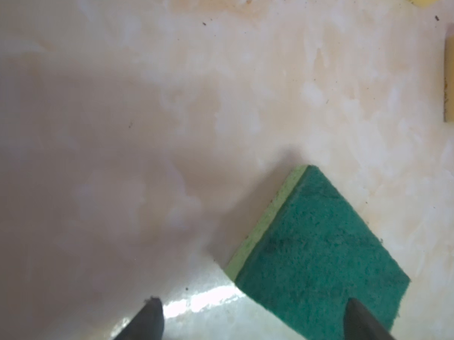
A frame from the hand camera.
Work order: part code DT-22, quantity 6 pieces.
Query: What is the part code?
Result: The part code is DT-22.
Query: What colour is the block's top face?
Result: The top face is dark green.
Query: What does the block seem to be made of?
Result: It seems to be made of sponge foam with a rough scouring layer on top.
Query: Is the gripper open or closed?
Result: It is open.
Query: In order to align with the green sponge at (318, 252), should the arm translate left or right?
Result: Right.
